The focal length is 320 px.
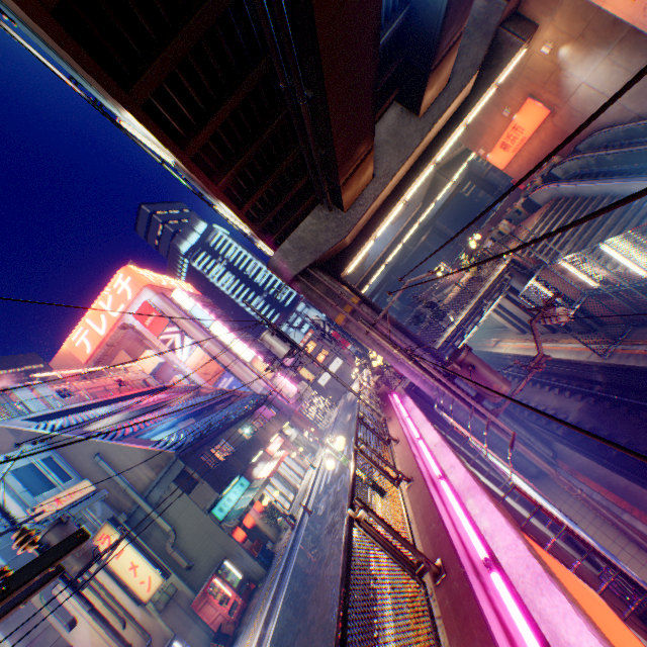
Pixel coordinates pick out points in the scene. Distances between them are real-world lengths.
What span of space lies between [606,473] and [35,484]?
22.6 m

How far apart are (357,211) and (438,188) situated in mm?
18759

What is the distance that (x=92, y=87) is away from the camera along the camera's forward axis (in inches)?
247

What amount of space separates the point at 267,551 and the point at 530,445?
13930 mm

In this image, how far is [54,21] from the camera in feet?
14.2

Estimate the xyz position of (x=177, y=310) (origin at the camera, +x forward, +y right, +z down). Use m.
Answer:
(40.50, -18.29, -1.58)

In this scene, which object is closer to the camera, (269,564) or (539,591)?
(539,591)

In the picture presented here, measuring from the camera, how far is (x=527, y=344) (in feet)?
78.0

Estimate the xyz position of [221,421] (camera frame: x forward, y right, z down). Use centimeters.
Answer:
(2195, -689, 662)

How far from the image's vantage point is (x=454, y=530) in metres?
4.57

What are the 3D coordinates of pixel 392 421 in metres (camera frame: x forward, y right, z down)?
(10.84, 2.32, 3.27)

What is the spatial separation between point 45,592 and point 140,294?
35201 mm

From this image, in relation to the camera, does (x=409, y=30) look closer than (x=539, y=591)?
No

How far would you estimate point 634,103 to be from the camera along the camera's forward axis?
51.5ft

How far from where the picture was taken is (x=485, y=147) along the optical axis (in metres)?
24.5

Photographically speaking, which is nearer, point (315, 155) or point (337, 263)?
point (315, 155)

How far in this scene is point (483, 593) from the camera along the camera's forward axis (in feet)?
11.2

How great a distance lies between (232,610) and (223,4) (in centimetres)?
2012

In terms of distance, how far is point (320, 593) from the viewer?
9.48m

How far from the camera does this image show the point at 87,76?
17.5ft

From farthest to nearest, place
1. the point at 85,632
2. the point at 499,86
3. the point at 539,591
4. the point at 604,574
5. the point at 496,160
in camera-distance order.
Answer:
the point at 496,160
the point at 499,86
the point at 85,632
the point at 604,574
the point at 539,591

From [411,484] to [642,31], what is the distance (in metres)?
20.4

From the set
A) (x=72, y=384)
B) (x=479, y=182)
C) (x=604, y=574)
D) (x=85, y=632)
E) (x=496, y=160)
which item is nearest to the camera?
(x=604, y=574)
